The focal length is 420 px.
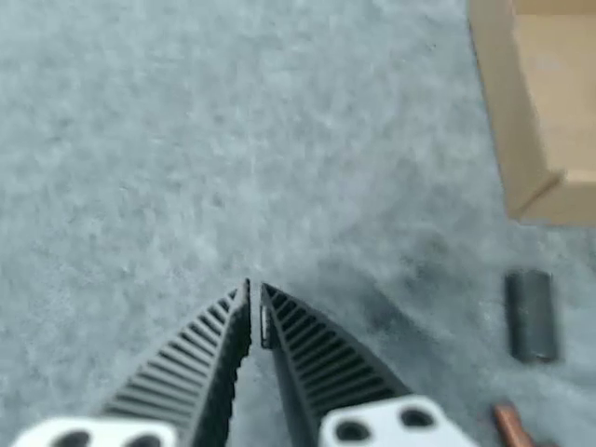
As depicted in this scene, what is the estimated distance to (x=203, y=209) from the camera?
202 mm

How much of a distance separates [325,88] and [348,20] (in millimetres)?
58

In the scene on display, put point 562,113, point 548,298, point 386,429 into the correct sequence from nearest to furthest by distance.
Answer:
1. point 386,429
2. point 548,298
3. point 562,113

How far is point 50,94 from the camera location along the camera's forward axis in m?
0.238

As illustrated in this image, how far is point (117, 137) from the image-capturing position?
22.3cm

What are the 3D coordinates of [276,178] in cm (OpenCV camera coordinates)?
(-1.0, -2.4, 20.8)

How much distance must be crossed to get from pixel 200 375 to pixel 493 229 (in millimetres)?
156

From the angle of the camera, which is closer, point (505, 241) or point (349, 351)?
point (349, 351)

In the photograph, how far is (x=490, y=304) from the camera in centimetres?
17.8

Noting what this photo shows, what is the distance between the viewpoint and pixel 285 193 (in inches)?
8.05

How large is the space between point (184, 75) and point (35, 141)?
0.087m

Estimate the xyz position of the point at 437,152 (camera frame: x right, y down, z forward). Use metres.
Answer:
(0.071, -0.038, 0.213)

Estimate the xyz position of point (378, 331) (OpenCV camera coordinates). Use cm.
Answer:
(3.4, 4.4, 17.3)

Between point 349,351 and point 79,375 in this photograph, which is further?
point 79,375

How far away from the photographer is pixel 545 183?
0.543ft

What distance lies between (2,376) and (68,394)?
30 mm

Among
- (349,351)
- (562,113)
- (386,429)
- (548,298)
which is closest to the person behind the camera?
(386,429)

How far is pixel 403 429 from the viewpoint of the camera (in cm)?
7.0

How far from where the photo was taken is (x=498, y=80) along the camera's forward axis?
8.16 inches

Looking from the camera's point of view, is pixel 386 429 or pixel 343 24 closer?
pixel 386 429

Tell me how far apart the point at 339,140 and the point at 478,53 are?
95mm

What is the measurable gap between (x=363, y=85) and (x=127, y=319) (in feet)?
0.560

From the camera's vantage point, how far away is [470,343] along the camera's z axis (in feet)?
0.561
